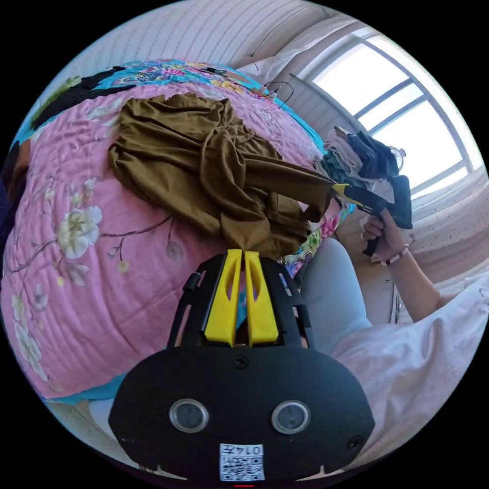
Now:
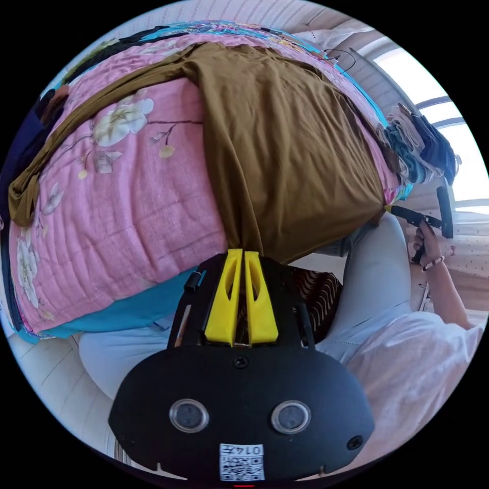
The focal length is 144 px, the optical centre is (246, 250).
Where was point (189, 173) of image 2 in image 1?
[145, 285]
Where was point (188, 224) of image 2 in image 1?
[154, 323]
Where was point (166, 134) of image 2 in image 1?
[118, 249]
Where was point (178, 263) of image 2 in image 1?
[153, 347]
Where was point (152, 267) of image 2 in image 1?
[136, 353]
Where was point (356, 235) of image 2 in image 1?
[304, 272]
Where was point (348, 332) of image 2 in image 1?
hidden
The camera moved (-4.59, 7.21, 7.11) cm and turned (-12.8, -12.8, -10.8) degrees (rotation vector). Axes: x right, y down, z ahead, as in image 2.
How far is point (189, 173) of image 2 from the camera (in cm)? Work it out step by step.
In image 1: (145, 285)
Lens distortion: too large to triangulate
Estimated depth ≈ 14.7 cm
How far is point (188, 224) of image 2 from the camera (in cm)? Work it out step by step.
In image 1: (154, 323)
Lens distortion: too large to triangulate
Estimated depth ≈ 15.5 cm
